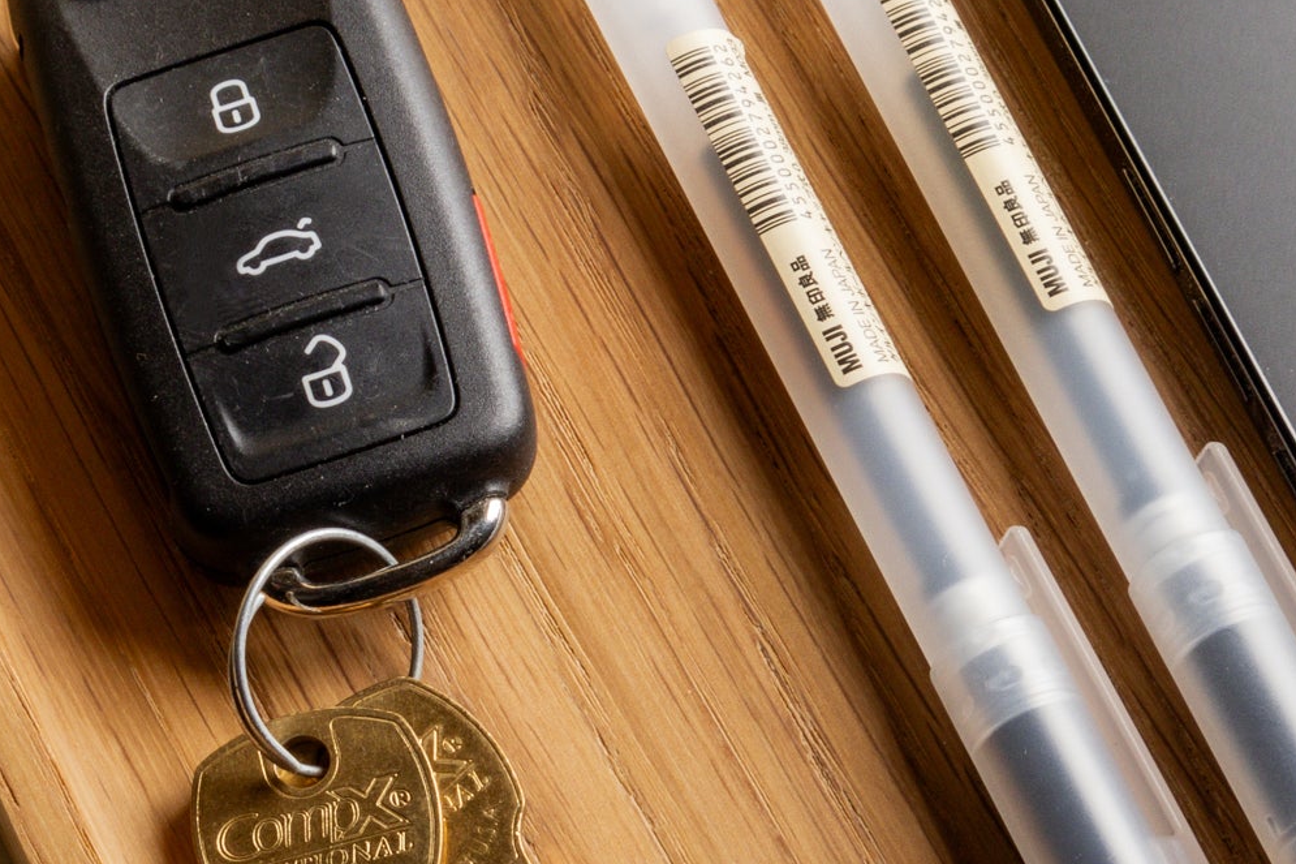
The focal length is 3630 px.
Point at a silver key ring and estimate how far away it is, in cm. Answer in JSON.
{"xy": [246, 639], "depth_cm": 36.4}
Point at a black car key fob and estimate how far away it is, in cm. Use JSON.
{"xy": [270, 210], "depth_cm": 35.8}
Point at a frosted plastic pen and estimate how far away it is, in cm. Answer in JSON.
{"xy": [832, 348], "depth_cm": 36.3}
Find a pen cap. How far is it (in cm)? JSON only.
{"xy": [1267, 690], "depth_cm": 35.3}
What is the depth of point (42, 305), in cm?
37.3
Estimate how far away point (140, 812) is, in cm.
36.0
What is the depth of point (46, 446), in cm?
36.9
